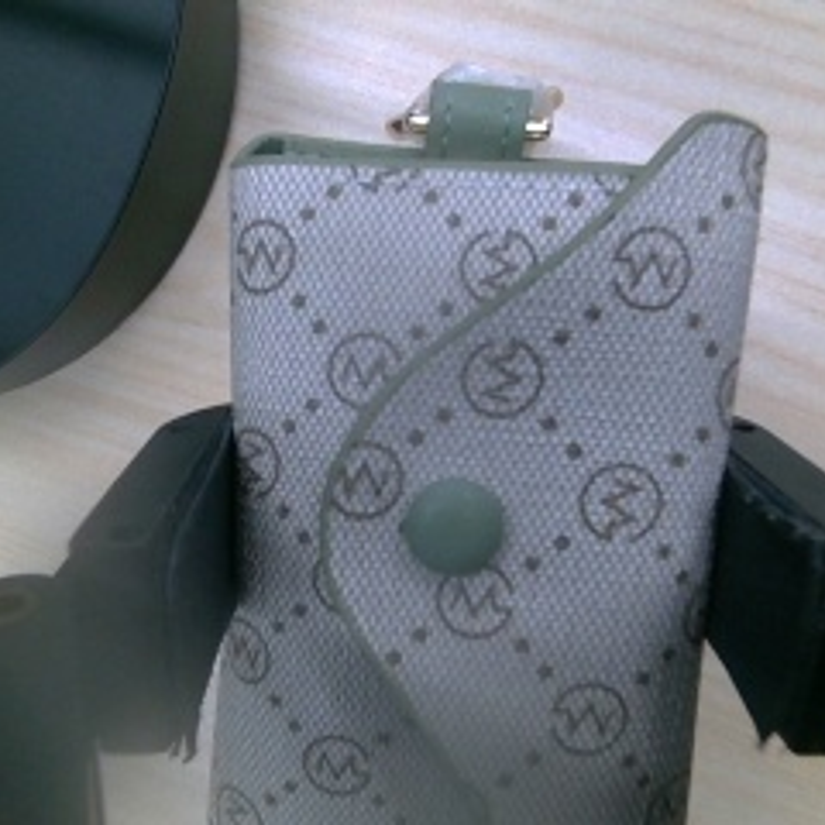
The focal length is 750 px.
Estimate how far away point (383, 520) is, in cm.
7.6
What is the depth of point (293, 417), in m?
0.08
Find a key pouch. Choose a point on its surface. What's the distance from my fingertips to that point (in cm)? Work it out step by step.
Where the fingertips would meet: at (442, 455), depth ≈ 11.2 cm
Key pouch: at (482, 517), depth ≈ 7.5 cm
Forward = object depth − fingertip depth = 7.5 − 11.2 = -3.7 cm
Right of the fingertips ≈ 0.1 cm
Down from the fingertips ≈ 0.4 cm
Total distance = √(forward² + right² + down²) = √((-3.7)² + 0.1² + 0.4²) = 3.7 cm
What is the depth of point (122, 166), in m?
0.15
